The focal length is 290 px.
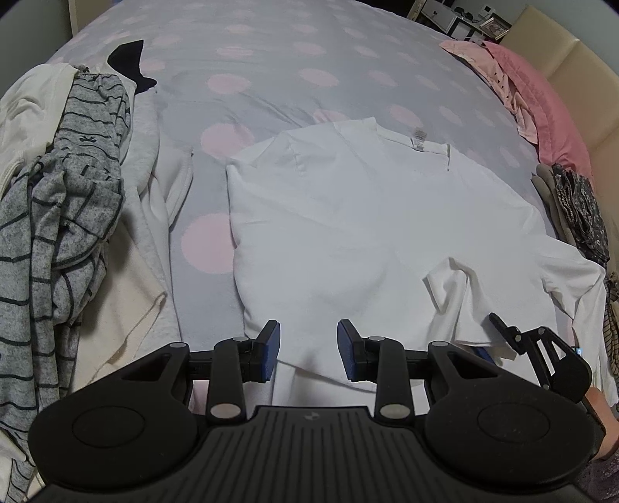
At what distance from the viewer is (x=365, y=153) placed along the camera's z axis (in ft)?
1.253

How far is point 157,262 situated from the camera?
0.693 ft

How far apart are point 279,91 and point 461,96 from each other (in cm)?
54.1

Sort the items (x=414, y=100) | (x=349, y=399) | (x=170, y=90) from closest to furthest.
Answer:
(x=349, y=399) < (x=170, y=90) < (x=414, y=100)

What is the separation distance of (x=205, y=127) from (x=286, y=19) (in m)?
0.543

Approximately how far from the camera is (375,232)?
0.324 metres

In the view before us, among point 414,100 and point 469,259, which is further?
point 414,100

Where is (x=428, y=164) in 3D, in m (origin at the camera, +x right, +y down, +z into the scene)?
(0.181, -0.149, 0.416)

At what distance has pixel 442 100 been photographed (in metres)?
0.565

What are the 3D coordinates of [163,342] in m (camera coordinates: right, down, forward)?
(-0.118, 0.066, 0.197)

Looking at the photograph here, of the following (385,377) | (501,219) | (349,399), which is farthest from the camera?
(501,219)

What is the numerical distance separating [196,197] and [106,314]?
0.155 metres

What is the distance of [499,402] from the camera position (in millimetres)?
54

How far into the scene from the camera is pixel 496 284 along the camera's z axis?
1.146 feet

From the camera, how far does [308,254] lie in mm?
288

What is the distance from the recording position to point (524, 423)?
0.147 feet

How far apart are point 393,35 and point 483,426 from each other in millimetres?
1067

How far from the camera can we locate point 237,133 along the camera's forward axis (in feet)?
1.108

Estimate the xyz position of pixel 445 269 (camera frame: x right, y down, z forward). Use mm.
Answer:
(159, 14, 325)

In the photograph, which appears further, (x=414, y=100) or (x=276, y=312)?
(x=414, y=100)

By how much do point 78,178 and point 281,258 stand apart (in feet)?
0.635

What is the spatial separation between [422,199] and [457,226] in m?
0.064

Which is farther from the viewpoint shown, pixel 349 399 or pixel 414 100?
pixel 414 100
